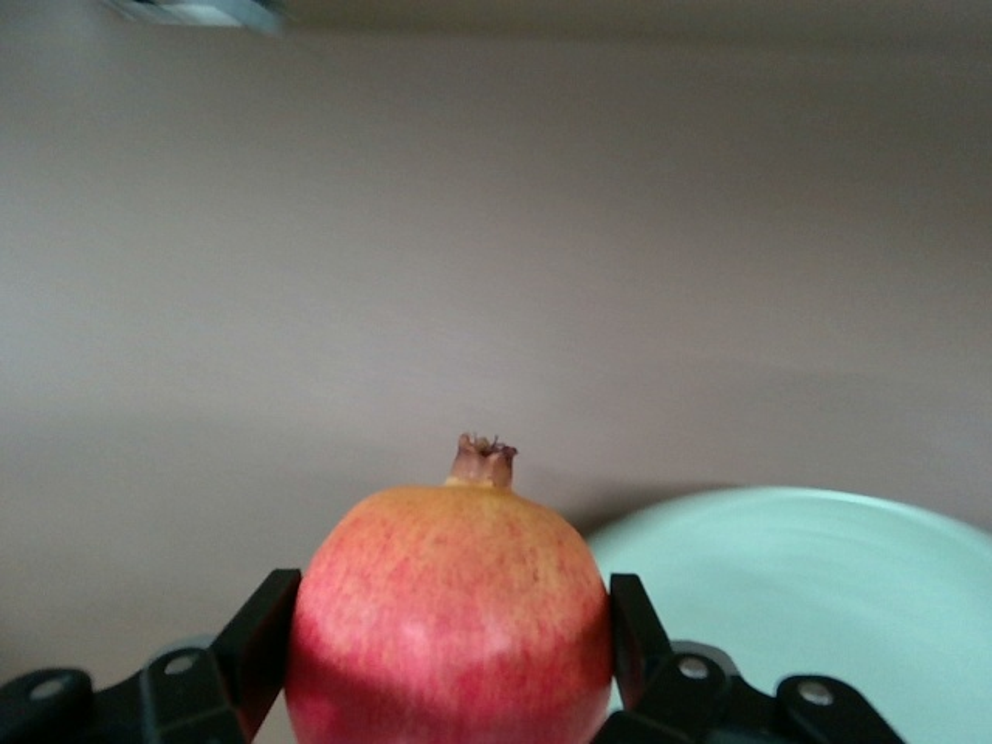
(1) How far is the plate @ (x=806, y=589) from my fingertips, in centimetres? No need to be exact.
Solution: 14 centimetres.
(2) How close are the fingertips to the pomegranate @ (x=450, y=613), distance-wise, in centimetres? No need to be exact.
Solution: 5 centimetres.
